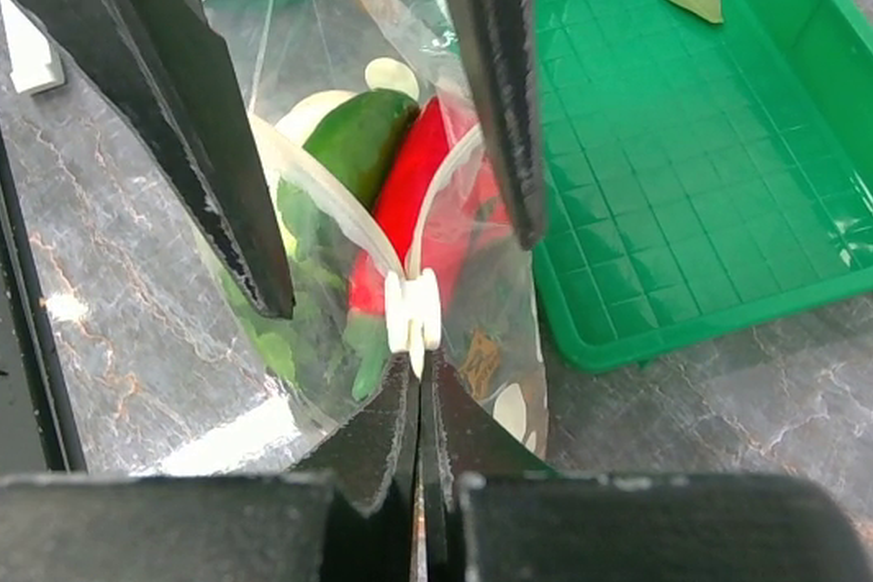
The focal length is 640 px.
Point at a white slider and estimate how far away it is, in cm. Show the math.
Pixel: (413, 312)
Opposite edges: (387, 326), (441, 322)
Size in the image = √((441 − 387)² + (326 − 322)²) = 54 px
Real size ≈ 1.1 cm
Depth = focal length × real size ÷ size in the image = 640 × 1.1 ÷ 54 = 13.0 cm
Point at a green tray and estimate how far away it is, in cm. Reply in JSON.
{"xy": [680, 210], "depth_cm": 41.0}
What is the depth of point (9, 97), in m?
0.504
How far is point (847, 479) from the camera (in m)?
0.339
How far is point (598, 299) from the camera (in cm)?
38.9
